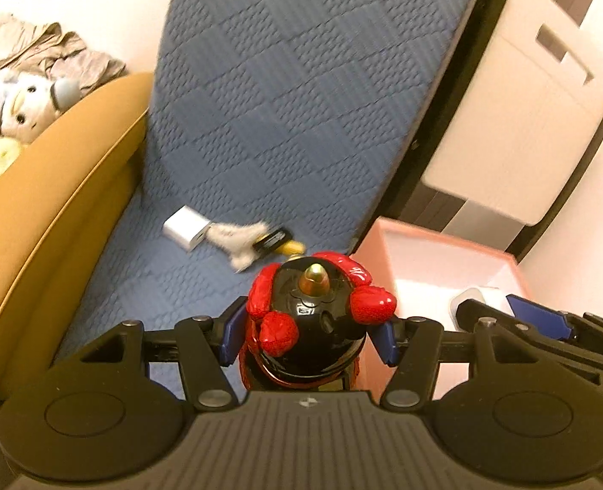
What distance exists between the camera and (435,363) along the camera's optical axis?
2.94 inches

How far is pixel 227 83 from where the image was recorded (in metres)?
0.381

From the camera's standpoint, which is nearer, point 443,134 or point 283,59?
point 283,59

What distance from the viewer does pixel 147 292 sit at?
402 mm

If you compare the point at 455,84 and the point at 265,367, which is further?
the point at 455,84

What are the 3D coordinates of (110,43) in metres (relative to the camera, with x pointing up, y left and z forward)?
(0.554, 0.544, 0.641)

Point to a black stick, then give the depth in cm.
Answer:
(275, 241), 49.6 cm

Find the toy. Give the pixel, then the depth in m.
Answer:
(311, 324), 0.116 m

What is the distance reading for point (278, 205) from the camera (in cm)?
50.4

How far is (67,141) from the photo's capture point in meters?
0.301

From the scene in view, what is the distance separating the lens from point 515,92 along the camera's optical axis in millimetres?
341

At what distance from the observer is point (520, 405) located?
0.050 m

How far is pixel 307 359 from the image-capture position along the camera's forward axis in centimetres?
11.9

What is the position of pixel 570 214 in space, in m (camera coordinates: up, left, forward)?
(0.058, -0.578, 0.503)

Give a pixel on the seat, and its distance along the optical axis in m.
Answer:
(141, 286), 0.403 m

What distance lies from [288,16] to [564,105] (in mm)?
439

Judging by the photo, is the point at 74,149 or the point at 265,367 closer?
the point at 265,367

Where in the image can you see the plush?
[238, 241]

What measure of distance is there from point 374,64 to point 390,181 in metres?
0.186

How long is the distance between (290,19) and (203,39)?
0.379 ft

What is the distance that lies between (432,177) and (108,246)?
495mm
